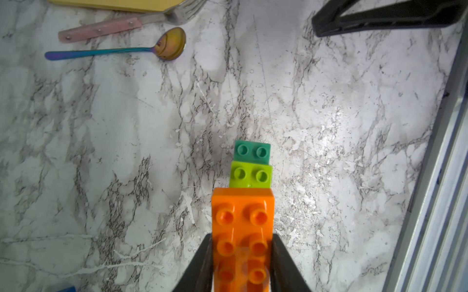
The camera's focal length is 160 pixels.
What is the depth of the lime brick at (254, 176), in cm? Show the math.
True size: about 2.6 cm
Edge pixels: (230, 174), (271, 178)
Size in pixels = sqrt((271 - 230)^2 + (178 - 174)^2) = 41 px
Depth = focal length * true size / size in pixels = 160 * 2.6 / 41 = 10.1 cm
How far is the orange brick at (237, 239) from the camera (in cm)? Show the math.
True size: about 2.7 cm
Edge pixels: (213, 239), (271, 239)
Size in pixels = 271 - 213 = 58 px
Depth = focal length * true size / size in pixels = 160 * 2.7 / 58 = 7.4 cm
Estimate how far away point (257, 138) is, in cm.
23.1
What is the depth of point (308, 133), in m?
0.232
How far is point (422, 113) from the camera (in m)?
0.234
